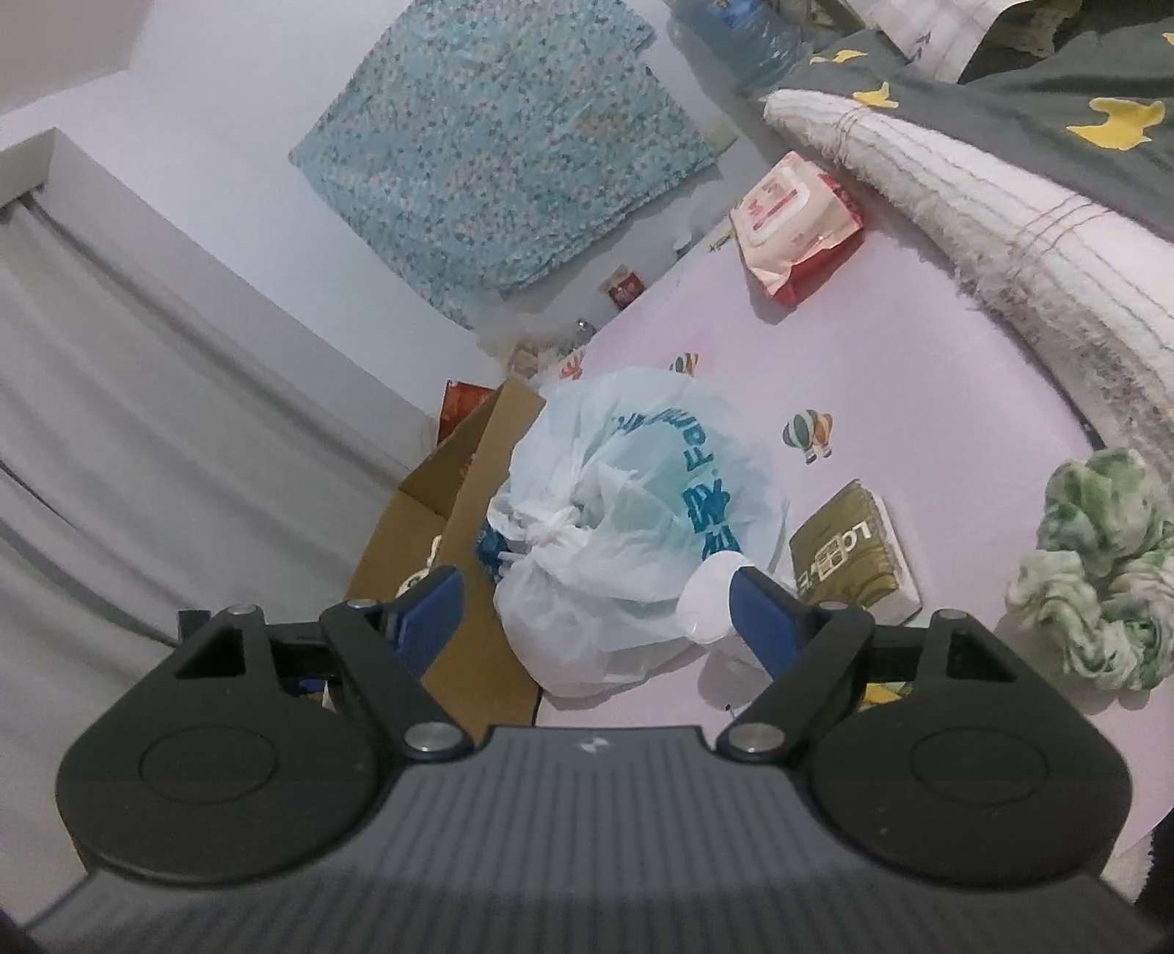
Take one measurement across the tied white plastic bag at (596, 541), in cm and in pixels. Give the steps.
Actual span ≈ 21.2 cm
Endpoints: (504, 631), (732, 409)
Apparent span = √((732 - 504)² + (631 - 409)²) = 318 px
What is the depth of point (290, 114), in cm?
162.9
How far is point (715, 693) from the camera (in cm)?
28.8
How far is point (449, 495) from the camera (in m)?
0.740
